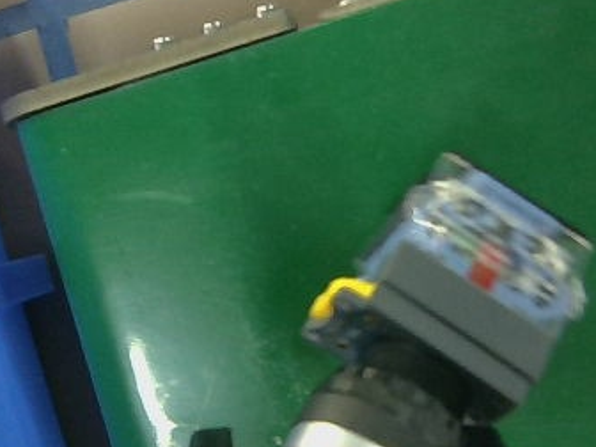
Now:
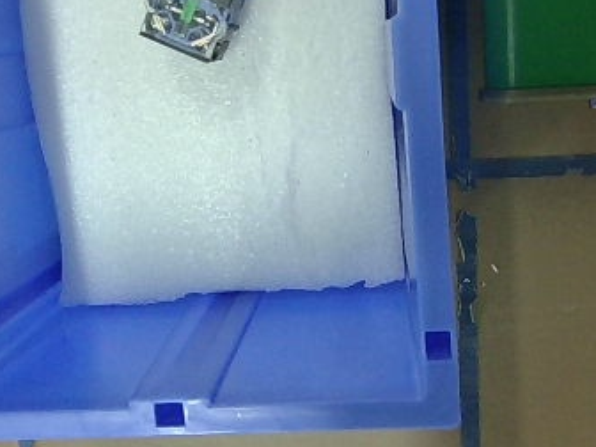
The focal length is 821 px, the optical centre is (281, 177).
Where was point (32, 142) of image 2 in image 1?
out of view
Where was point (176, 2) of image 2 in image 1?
out of view
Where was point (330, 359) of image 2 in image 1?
out of view
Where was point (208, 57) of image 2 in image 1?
out of view
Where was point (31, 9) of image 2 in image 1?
out of view
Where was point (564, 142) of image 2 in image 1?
out of view
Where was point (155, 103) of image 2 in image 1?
out of view
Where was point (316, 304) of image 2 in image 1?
out of view
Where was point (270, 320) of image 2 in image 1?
out of view
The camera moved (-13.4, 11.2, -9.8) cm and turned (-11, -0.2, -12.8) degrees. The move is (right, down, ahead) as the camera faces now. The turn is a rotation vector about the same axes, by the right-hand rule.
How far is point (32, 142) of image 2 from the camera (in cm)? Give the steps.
Same point in image 1: out of view, so can't triangulate
Estimated depth ≈ 38.4 cm
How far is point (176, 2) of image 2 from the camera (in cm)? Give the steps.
Same point in image 1: out of view, so can't triangulate
Estimated depth ≈ 34.6 cm
